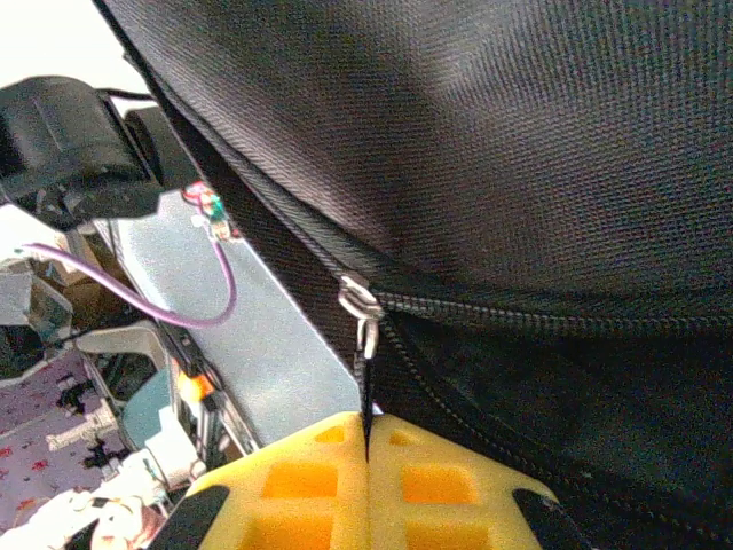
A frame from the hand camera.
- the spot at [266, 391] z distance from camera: 52.2 cm
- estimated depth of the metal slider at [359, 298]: 10.7 cm
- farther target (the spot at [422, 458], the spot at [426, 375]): the spot at [426, 375]
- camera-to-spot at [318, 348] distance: 38.0 cm
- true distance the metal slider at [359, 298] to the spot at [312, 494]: 4.7 cm
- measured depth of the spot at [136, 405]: 248.4 cm
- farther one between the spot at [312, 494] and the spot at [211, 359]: the spot at [211, 359]
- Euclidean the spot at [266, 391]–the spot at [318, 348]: 17.7 cm
